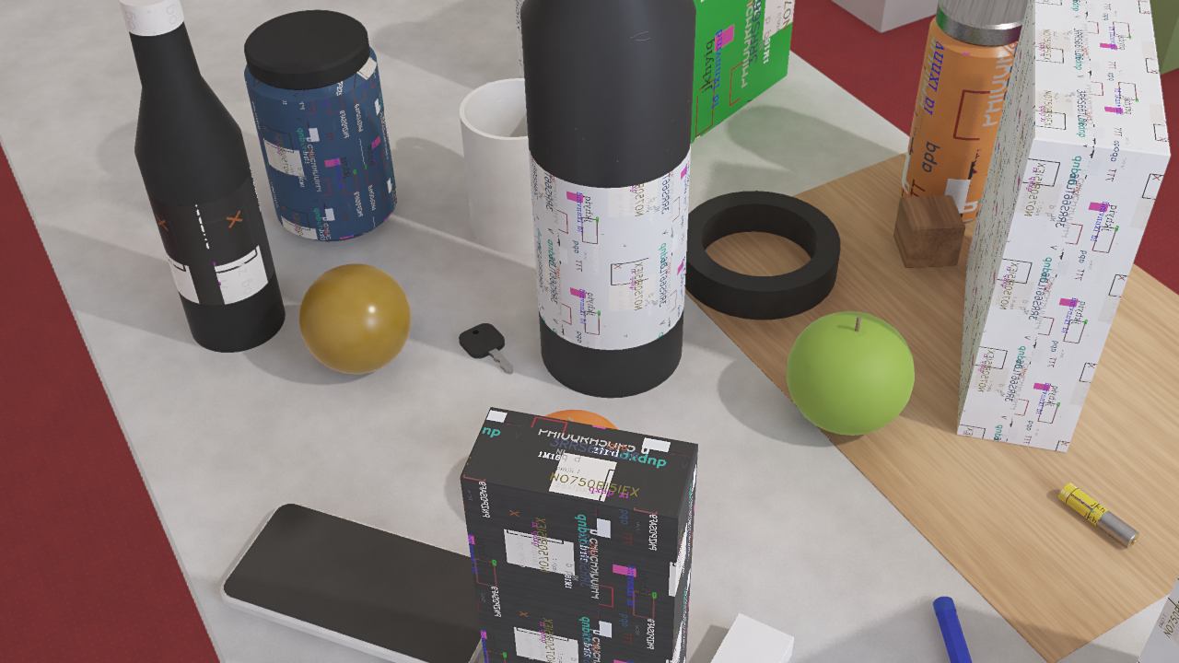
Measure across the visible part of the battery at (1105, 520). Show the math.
Physical size ≈ 4.5 cm
Opposite edges: (1062, 488), (1135, 542)
Size in the image = √((1135 - 1062)² + (542 - 488)²) = 91 px
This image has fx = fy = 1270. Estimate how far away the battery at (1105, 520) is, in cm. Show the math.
Depth = focal length × physical size / size in the image = 1270 × 4.5 / 91 = 62.8 cm
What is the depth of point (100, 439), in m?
1.834
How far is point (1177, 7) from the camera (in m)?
2.397
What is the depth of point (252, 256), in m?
0.763
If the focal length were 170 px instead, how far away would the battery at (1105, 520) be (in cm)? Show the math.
Depth = focal length × physical size / size in the image = 170 × 4.5 / 91 = 8.4 cm
